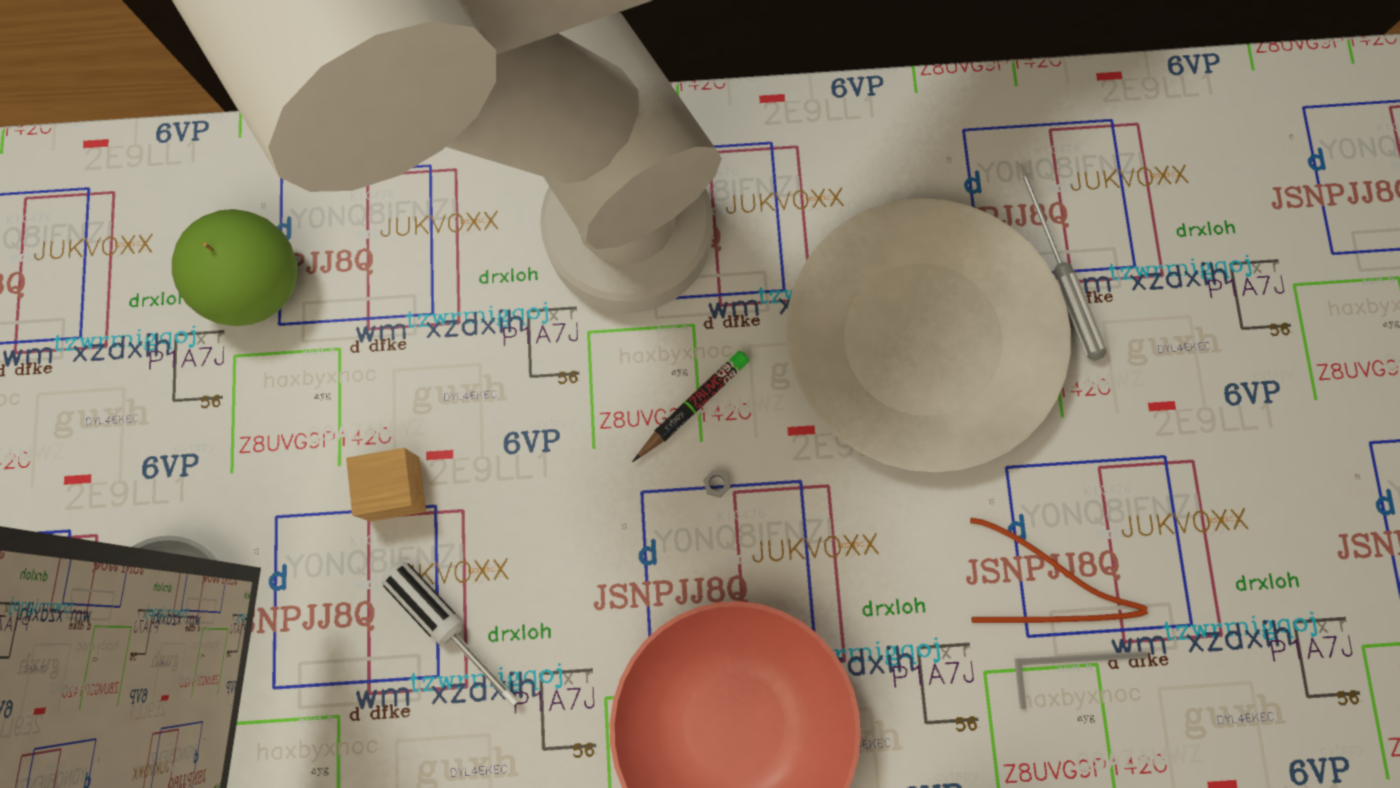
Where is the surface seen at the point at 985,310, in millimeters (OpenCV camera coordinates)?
(197, -57, 767)

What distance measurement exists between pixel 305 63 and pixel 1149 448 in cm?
59.8

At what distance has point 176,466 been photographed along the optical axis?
0.75 metres

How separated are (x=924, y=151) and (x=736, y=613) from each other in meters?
0.35

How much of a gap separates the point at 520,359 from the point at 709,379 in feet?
0.43

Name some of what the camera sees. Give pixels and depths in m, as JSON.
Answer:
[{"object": "hex key", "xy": [1066, 660], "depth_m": 0.717}]

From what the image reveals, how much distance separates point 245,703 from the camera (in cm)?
72.0

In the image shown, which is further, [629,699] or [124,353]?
[124,353]

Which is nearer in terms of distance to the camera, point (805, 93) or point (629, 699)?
point (629, 699)

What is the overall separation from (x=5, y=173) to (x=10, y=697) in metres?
0.52

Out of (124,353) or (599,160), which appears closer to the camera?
(599,160)

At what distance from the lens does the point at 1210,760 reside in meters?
0.71

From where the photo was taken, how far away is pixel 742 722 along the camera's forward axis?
0.71 m

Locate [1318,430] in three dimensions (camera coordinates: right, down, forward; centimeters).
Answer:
(41.7, 2.5, 75.1)

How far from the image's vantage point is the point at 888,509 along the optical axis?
2.436ft

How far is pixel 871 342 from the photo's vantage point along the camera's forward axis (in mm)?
763

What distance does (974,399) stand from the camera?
0.75 m

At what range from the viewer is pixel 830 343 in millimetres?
759
